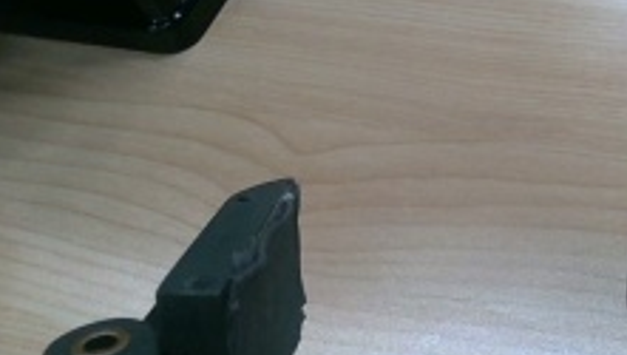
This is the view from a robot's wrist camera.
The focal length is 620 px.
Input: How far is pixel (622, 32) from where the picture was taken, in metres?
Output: 0.200 m.
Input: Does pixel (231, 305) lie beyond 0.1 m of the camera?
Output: No.
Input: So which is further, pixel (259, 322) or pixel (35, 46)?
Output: Pixel (35, 46).
